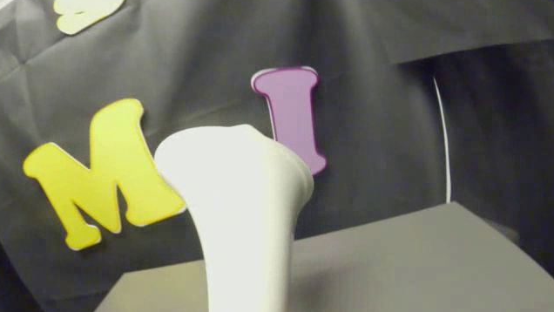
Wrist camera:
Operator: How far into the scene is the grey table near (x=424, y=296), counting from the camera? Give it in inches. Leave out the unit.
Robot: 7.2
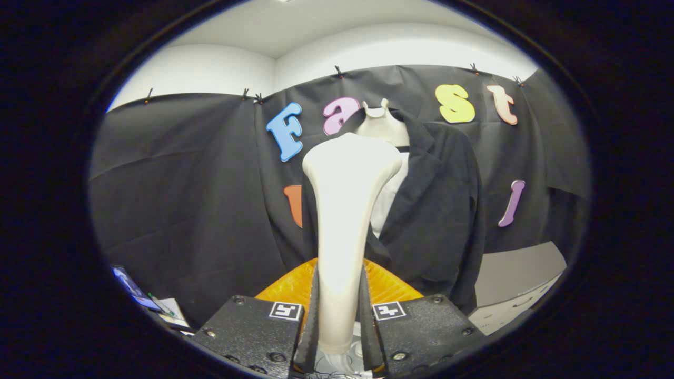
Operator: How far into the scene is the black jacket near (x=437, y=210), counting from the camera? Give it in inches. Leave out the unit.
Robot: 12.0
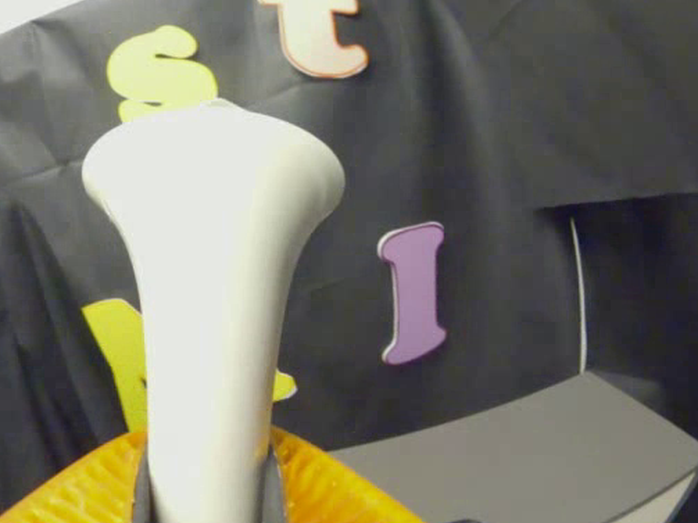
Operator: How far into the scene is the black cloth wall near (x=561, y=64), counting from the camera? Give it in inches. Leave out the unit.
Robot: 22.0
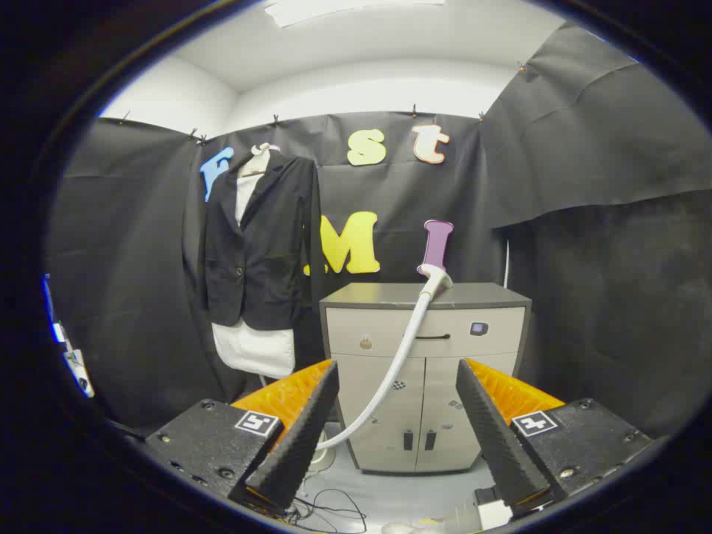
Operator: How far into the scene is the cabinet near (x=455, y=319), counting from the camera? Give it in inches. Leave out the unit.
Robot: 19.8
